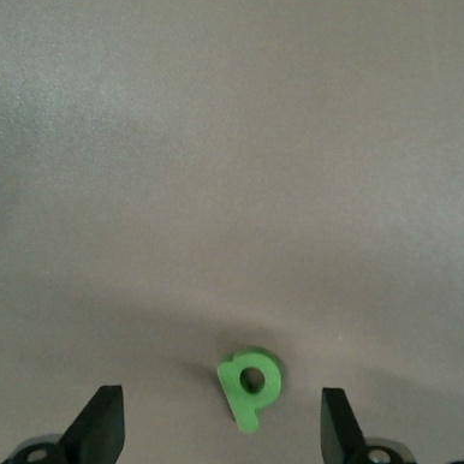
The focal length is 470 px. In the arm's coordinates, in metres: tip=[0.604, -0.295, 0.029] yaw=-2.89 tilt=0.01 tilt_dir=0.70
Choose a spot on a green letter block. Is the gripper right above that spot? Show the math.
Green letter block: pixel (244, 399)
Where the gripper would land: (225, 394)
Error right in the image ≈ 0.007 m
Error up in the image ≈ -0.003 m
Image right, in the arm's axes = (cos(yaw), sin(yaw)) = (cos(-2.89), sin(-2.89)) = (-0.969, -0.249)
Image up, in the arm's axes = (-sin(yaw), cos(yaw)) = (0.249, -0.969)
Move = error right × image right + error up × image up = 0.007 × (-0.969, -0.249) + (-0.003) × (0.249, -0.969) = (-0.008, 0.001) m
Goal = tip + move = (0.604, -0.295) + (-0.008, 0.001) = (0.596, -0.294) m
Distance to move = √((-0.008)² + 0.001²) = 0.008 m
Lined up (within 0.02 m)? 0.008 < 0.02, so yes
